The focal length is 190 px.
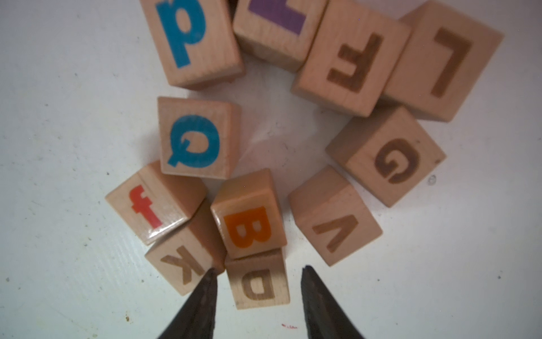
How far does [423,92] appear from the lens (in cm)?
7.2

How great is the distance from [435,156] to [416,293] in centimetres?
11.4

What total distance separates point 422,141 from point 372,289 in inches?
4.39

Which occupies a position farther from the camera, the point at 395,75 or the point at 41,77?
the point at 41,77

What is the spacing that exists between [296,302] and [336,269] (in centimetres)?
4.0

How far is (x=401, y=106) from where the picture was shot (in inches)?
2.94

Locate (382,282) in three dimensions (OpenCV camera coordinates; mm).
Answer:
(86, 76, 136)

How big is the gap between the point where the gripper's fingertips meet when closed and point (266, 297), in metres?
0.02

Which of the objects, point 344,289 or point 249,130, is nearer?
point 249,130

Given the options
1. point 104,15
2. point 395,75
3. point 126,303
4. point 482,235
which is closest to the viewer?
point 395,75

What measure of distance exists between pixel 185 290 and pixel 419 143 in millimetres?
130

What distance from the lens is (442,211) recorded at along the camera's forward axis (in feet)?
0.39

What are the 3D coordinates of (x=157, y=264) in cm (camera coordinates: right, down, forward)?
(-5.4, 4.6, 9.8)

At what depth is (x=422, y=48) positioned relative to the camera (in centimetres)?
6.8

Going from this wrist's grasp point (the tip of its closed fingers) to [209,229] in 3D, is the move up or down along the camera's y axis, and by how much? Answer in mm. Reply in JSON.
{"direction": "up", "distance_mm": 20}

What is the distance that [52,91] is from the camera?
10.5 centimetres

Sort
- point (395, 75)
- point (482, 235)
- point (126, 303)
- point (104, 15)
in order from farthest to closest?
point (126, 303) > point (482, 235) > point (104, 15) > point (395, 75)

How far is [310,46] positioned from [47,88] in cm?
14.1

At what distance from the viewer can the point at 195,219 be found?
3.85 inches

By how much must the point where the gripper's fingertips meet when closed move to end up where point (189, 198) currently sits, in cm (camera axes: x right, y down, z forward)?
(-3.8, -3.7, 0.2)

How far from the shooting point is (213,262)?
0.314ft

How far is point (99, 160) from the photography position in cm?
11.5

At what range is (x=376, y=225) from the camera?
0.288 feet

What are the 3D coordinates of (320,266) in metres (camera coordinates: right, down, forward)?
(0.041, 0.064, 0.133)

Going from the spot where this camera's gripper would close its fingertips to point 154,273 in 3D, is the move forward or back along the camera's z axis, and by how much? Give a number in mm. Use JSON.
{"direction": "forward", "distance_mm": 44}

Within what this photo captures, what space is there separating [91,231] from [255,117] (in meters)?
0.13

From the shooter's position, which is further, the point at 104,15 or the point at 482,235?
the point at 482,235
